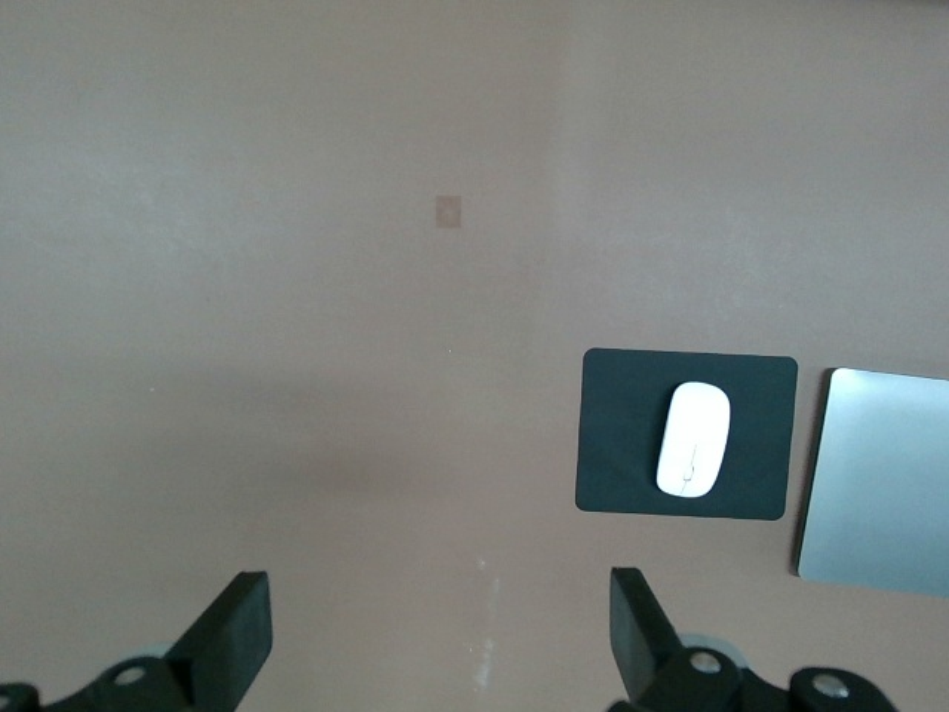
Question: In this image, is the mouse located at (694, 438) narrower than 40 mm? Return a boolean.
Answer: False

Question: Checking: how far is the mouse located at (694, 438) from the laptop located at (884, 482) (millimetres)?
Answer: The straight-line distance between the mouse located at (694, 438) and the laptop located at (884, 482) is 195 mm.

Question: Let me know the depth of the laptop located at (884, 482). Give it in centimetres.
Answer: Seen from the camera, the laptop located at (884, 482) lies at a depth of 55.7 cm.

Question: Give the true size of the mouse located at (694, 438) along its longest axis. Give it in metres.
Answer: In the real world, the longest dimension of the mouse located at (694, 438) is about 0.113 m.

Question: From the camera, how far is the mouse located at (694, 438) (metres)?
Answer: Looking through the camera, the mouse located at (694, 438) is about 0.551 m away.

